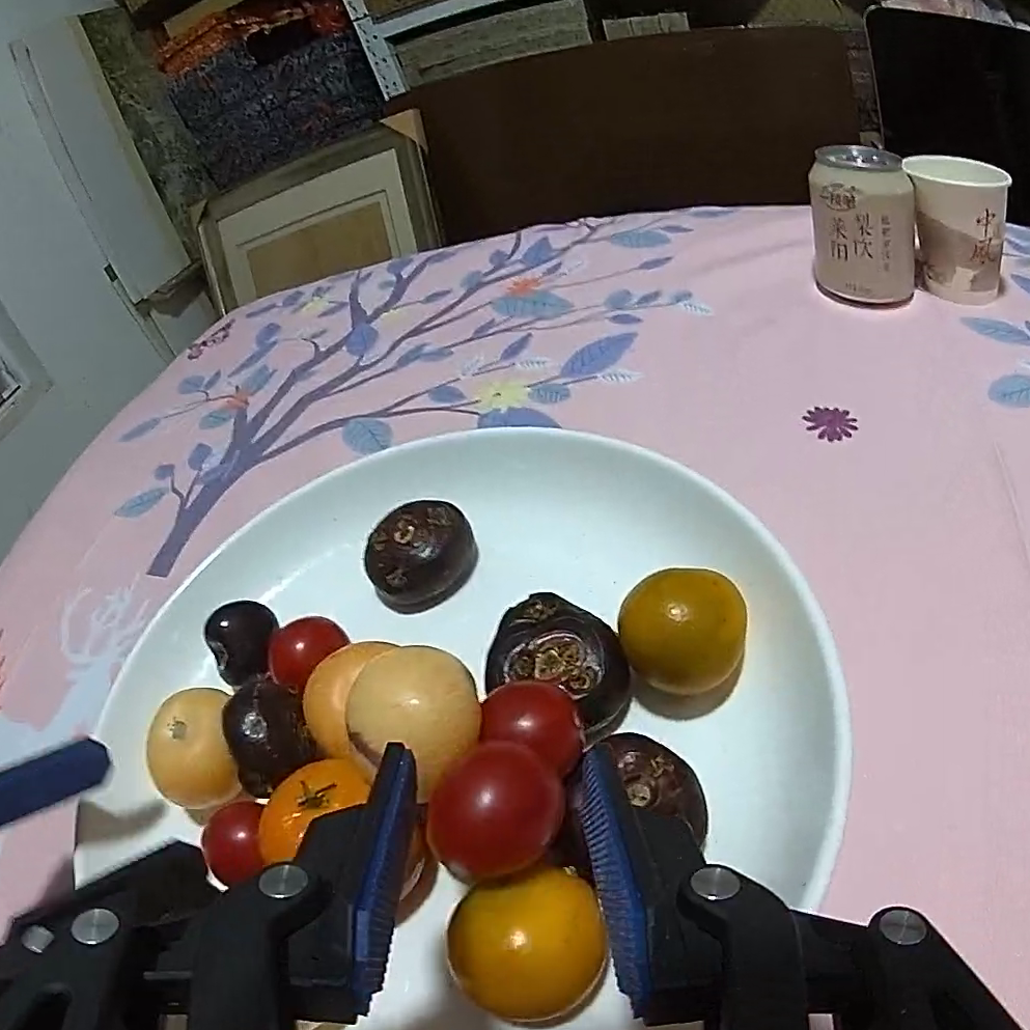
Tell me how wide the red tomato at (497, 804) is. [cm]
~2.8 cm.
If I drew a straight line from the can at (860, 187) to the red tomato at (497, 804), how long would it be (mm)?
~355 mm.
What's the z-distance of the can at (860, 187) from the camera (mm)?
~252 mm.
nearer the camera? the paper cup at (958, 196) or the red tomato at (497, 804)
The red tomato.
